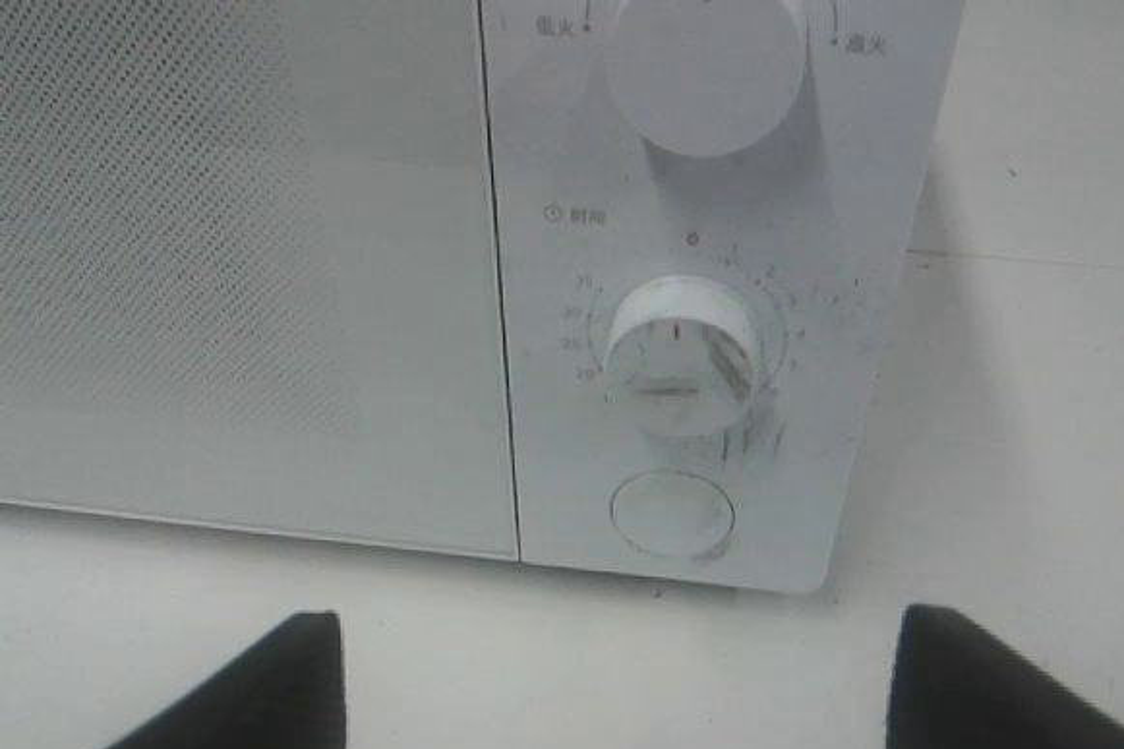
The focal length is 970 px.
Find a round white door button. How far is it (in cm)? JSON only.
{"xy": [674, 513], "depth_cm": 27.8}
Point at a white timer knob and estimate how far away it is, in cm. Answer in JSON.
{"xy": [678, 368], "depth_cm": 22.2}
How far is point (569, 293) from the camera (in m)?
0.233
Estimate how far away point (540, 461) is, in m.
0.272
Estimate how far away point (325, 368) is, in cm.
26.1
